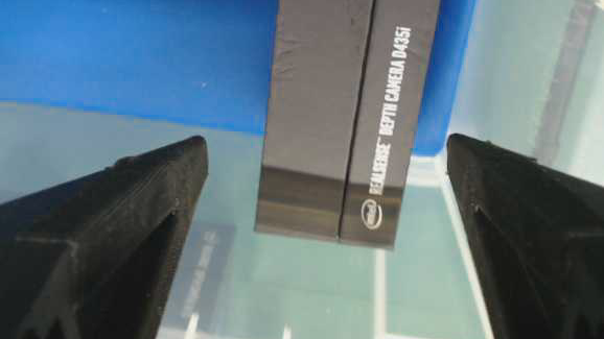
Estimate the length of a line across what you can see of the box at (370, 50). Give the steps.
Real size ≈ 5.1 cm
Edge pixels: (275, 40), (430, 57)
Apparent size = √((430 - 275)² + (57 - 40)²) = 156 px
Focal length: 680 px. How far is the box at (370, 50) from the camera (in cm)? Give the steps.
Distance = focal length × real size / apparent size = 680 × 5.1 / 156 = 22.2 cm
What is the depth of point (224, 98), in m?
0.324
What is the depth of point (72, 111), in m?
0.332
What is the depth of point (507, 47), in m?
0.277
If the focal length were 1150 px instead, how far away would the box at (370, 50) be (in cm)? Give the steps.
Distance = focal length × real size / apparent size = 1150 × 5.1 / 156 = 37.6 cm
